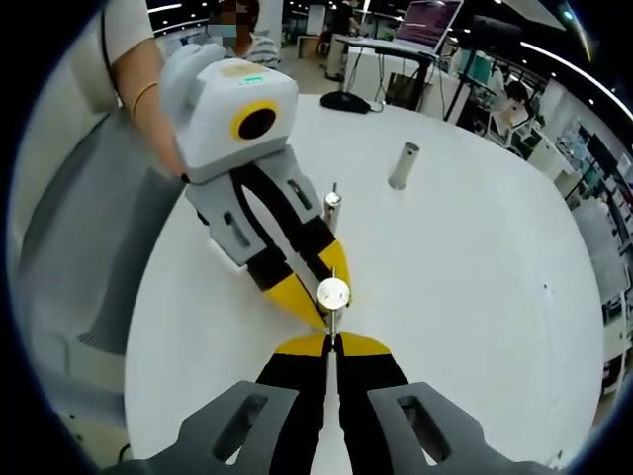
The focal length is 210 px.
The estimated depth of the surface at (296,281) from the camera is 128 mm.
The estimated depth of the surface at (318,308) from the camera is 135 mm.
The estimated depth of the surface at (330,422) from the camera is 124 mm.
The estimated depth of the surface at (342,68) from the camera is 2732 mm.
The estimated depth of the surface at (154,315) from the camera is 149 mm.
The estimated depth of the surface at (177,299) from the camera is 163 mm.
